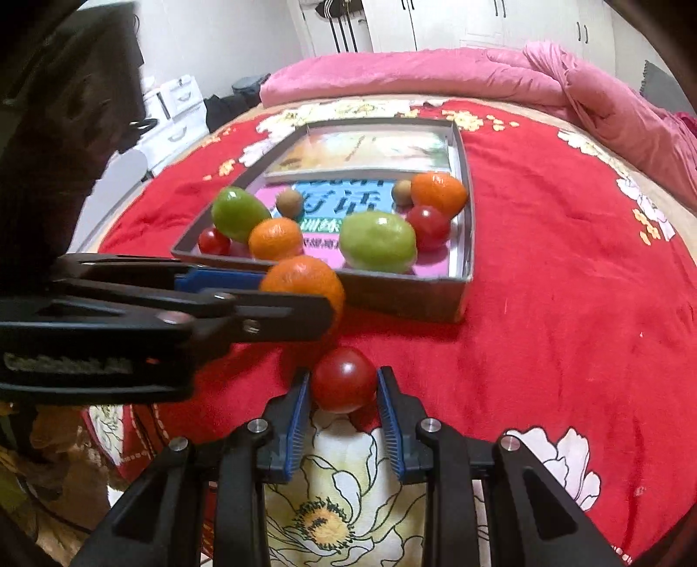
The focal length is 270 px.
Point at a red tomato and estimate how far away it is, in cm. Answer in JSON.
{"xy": [344, 378], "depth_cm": 10.9}
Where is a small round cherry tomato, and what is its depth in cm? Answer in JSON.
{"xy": [214, 243], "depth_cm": 19.8}
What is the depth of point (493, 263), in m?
0.160
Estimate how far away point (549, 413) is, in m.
0.097
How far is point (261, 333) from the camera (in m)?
0.092
